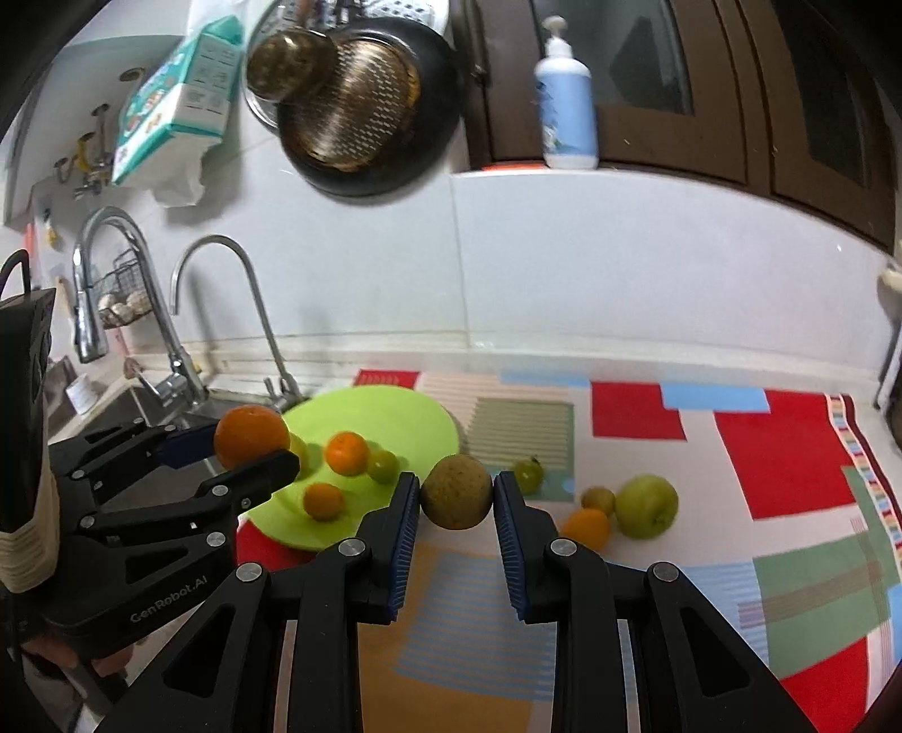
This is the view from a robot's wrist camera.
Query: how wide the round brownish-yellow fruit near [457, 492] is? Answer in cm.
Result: The span of the round brownish-yellow fruit near [457, 492] from edge to edge is 2.5 cm.
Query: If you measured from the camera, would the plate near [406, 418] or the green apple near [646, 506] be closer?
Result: Of the green apple near [646, 506] and the plate near [406, 418], the one nearer the lens is the green apple.
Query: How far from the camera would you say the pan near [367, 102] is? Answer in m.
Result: Looking through the camera, the pan near [367, 102] is about 0.243 m away.
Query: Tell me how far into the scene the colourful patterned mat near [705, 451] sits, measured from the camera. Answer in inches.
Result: From the viewpoint of this photo, the colourful patterned mat near [705, 451] is 10.9 in away.
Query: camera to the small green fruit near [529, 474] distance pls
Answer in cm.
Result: The range from the camera to the small green fruit near [529, 474] is 26.6 cm.
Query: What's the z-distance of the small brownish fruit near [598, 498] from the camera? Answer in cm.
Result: Seen from the camera, the small brownish fruit near [598, 498] lies at a depth of 23.4 cm.
